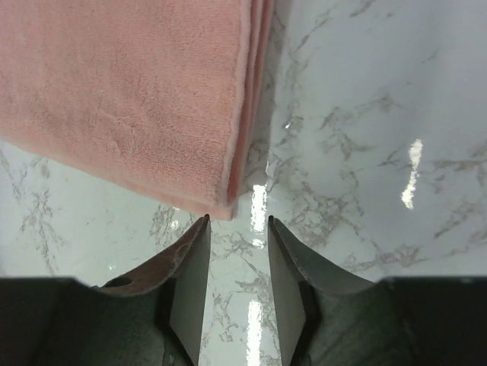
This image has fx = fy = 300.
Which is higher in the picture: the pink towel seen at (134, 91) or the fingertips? the pink towel seen at (134, 91)
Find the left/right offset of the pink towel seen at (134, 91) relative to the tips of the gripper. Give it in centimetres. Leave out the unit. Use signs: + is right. -6.6
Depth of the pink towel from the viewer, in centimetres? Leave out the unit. 18.8
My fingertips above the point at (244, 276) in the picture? yes
